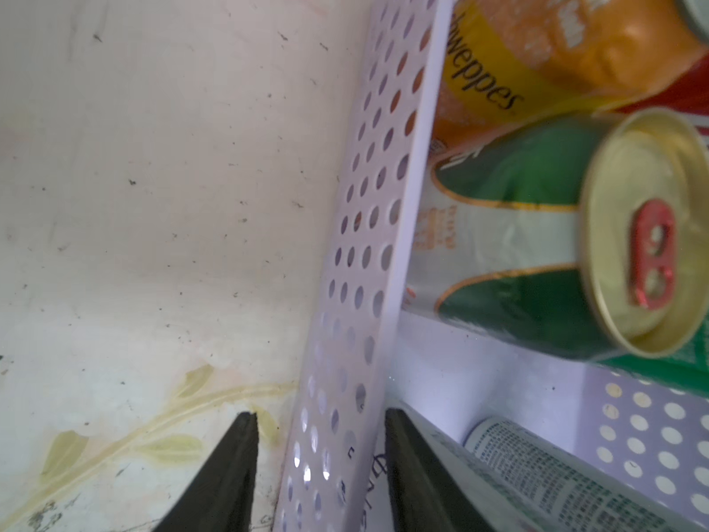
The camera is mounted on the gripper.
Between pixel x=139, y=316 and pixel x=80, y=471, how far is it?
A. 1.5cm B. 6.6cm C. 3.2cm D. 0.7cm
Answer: B. 6.6cm
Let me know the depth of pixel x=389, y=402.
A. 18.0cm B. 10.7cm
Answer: A. 18.0cm
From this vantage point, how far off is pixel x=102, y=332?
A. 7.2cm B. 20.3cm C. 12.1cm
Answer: C. 12.1cm
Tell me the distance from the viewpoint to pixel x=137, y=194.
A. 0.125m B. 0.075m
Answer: A. 0.125m
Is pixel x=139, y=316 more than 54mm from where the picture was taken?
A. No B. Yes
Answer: B. Yes
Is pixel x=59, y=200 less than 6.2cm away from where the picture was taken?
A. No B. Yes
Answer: A. No
